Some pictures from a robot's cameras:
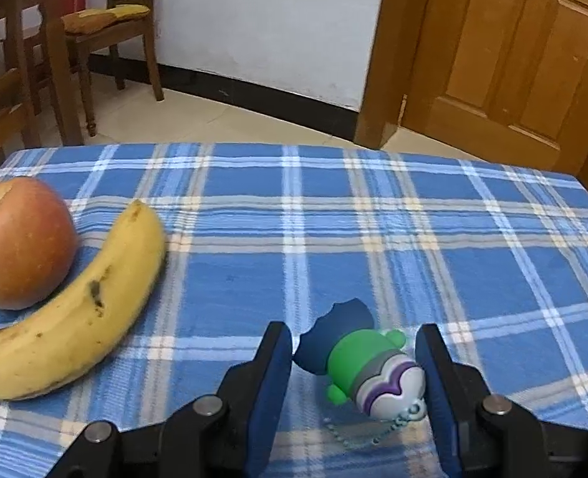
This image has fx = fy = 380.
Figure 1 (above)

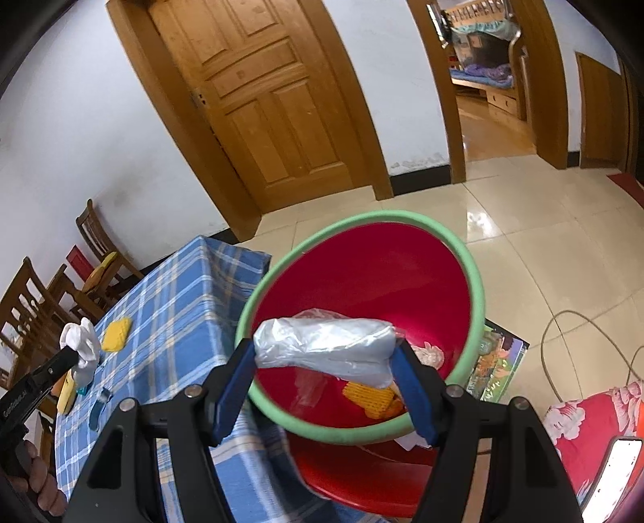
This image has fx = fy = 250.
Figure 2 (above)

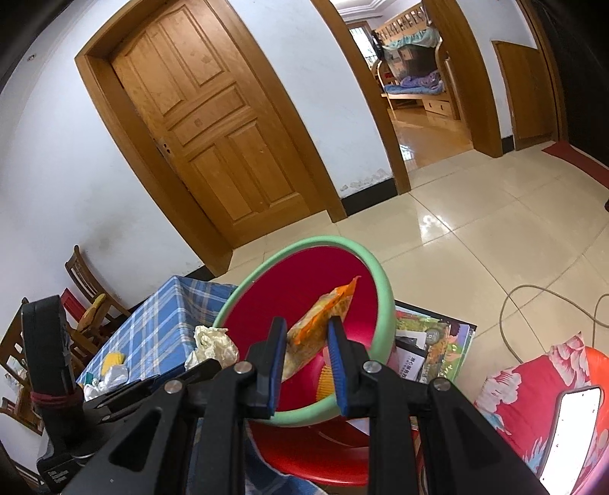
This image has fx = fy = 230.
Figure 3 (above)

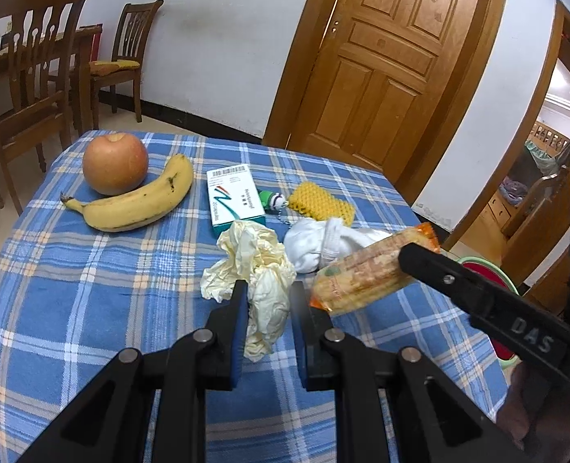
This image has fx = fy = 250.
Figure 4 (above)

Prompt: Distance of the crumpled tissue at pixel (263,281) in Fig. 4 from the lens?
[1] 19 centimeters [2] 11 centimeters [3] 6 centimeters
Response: 2

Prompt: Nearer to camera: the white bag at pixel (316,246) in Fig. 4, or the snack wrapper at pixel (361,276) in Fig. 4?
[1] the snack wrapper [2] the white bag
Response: 1

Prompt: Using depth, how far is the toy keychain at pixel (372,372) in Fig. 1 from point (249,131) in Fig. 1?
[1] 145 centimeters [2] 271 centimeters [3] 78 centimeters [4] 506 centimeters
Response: 1

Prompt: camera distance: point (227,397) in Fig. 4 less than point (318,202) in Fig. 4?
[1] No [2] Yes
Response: 2

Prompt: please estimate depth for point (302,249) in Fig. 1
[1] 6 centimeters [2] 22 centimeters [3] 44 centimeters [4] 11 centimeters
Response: 2

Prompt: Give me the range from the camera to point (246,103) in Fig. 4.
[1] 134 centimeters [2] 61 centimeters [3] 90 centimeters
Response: 1

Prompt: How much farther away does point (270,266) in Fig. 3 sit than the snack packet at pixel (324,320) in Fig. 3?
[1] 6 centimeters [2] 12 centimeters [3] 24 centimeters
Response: 3

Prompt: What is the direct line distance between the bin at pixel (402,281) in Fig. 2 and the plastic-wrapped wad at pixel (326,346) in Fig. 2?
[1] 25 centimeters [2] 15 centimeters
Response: 1

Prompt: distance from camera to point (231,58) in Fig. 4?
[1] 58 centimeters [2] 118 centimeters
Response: 2

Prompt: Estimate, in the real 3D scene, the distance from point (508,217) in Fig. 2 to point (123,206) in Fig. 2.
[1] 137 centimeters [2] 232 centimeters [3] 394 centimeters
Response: 2

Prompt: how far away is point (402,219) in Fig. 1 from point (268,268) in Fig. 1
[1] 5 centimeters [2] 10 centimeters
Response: 2

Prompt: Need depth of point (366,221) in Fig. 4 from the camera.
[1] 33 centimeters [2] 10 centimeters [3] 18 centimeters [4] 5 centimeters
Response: 1

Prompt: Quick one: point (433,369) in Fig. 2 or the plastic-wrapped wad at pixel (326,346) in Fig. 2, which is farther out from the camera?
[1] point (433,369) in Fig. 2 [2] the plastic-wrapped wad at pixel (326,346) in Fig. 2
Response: 2

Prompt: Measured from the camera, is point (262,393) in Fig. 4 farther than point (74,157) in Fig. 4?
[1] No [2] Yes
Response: 1

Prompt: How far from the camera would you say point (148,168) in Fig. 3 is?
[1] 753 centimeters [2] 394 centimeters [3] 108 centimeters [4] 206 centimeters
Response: 3

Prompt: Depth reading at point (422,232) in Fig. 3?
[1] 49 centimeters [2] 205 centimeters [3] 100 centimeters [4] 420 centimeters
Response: 3

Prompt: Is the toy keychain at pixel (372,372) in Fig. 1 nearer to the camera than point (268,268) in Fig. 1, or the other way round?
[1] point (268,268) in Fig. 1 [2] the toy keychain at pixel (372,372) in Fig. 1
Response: 2

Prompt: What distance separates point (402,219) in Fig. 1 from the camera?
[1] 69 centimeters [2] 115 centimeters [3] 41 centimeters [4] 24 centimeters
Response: 4

